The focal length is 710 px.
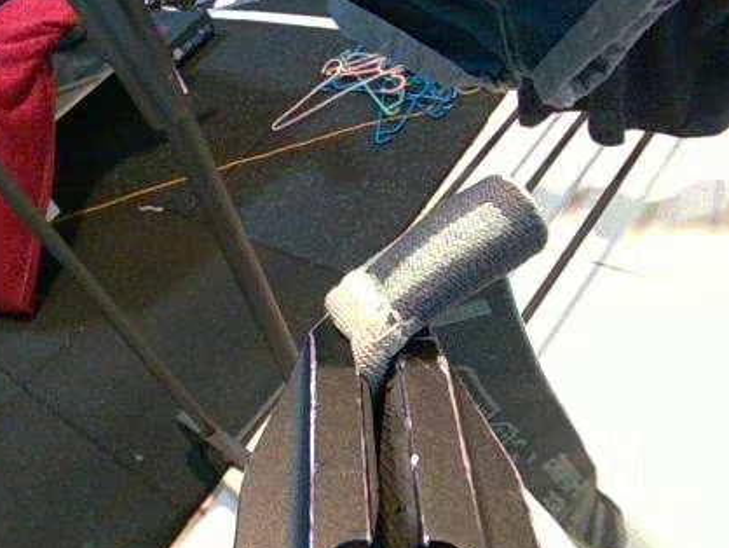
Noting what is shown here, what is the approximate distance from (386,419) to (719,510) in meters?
0.898

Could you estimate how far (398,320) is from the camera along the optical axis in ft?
0.296

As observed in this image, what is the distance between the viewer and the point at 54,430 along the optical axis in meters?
1.126

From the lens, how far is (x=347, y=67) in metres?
1.562

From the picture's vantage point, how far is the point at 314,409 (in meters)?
0.081

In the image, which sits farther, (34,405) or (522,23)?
(34,405)

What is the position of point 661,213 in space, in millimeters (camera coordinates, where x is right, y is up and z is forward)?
(469, 97, 1139)

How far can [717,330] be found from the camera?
0.990 m

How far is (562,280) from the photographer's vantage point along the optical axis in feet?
3.608

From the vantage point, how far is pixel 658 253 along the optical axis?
1092mm

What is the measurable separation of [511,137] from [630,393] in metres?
0.558

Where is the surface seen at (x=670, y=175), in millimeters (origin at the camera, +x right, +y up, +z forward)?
(504, 165, 1186)

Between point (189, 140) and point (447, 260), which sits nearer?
point (447, 260)

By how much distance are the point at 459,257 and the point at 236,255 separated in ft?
1.226

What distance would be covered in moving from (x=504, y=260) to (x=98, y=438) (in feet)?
3.683

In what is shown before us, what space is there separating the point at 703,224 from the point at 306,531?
117.0 cm

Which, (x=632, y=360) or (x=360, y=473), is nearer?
(x=360, y=473)

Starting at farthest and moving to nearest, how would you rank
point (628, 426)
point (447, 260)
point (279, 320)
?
point (628, 426)
point (279, 320)
point (447, 260)

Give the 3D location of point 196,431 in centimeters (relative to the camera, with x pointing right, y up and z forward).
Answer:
(-22.6, -21.1, 93.6)

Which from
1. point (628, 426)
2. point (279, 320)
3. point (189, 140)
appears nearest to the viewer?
point (189, 140)

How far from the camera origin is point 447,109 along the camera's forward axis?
4.572 ft

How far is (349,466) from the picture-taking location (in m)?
0.075

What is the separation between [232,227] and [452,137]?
95.6 cm
